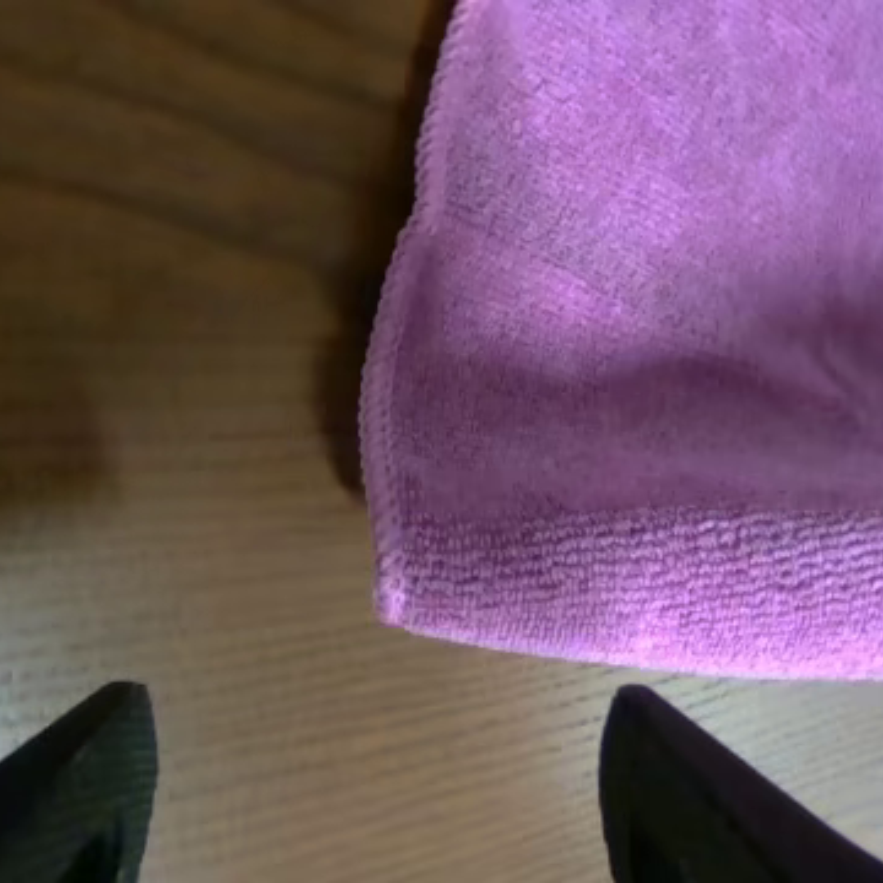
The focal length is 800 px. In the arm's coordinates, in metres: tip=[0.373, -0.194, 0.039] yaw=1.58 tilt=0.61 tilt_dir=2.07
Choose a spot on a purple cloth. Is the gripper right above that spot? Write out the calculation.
Purple cloth: at (754, 408)
Where the gripper would land: (216, 597)
Error right in the picture ≈ 0.122 m
Error up in the picture ≈ 0.027 m
Picture right, in the arm's axes = (cos(yaw), sin(yaw)) = (cos(1.58), sin(1.58)) = (-0.009, 1.000)
Picture up, in the arm's axes = (-sin(yaw), cos(yaw)) = (-1.000, -0.009)
Move = error right · picture right + error up · picture up = 0.122 · (-0.009, 1.000) + 0.027 · (-1.000, -0.009) = (-0.028, 0.122) m
Goal = tip + move = (0.373, -0.194) + (-0.028, 0.122) = (0.345, -0.072) m
Distance to move = √((-0.028)² + 0.122²) = 0.125 m
Lined up (within 0.02 m)? 0.125 ≥ 0.02, so no
